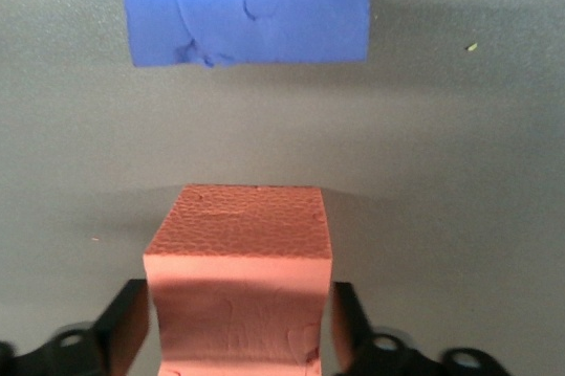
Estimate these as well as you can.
Estimate the distance between the fingertips and the block @ (237, 260). Measure in cm. Format: JSON

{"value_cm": 5.2}

